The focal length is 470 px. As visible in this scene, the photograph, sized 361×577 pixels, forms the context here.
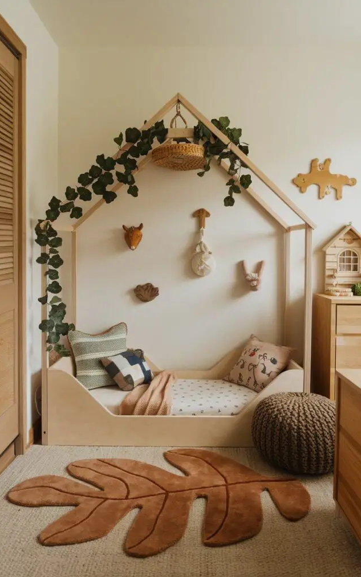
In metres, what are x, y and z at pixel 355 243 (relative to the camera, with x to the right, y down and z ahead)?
(1.25, -0.32, 3.37)

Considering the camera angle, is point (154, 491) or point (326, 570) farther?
point (154, 491)

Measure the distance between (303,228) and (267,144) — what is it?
759 millimetres

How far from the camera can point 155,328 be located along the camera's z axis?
11.1ft

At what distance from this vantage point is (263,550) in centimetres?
181

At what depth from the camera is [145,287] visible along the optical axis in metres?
3.35

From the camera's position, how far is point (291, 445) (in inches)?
92.1

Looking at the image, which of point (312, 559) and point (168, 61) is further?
point (168, 61)

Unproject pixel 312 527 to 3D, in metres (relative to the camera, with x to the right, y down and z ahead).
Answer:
(0.55, 0.99, 1.95)

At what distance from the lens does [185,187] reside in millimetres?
3346

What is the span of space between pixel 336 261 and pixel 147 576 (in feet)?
7.92

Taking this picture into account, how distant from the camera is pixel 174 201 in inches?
132

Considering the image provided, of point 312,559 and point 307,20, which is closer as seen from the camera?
point 312,559

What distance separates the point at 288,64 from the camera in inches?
131

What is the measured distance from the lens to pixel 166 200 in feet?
11.0

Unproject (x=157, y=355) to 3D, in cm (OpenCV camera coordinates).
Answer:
(-16, 49, 340)

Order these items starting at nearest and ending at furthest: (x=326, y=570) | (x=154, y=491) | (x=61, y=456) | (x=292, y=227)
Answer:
1. (x=326, y=570)
2. (x=154, y=491)
3. (x=61, y=456)
4. (x=292, y=227)

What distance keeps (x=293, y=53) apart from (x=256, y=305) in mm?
1787

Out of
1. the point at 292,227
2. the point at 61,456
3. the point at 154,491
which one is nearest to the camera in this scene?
the point at 154,491

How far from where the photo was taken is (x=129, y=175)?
2814 millimetres

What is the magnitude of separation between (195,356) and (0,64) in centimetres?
217

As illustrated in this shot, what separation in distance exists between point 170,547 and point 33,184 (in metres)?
2.10

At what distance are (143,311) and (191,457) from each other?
1.16 m
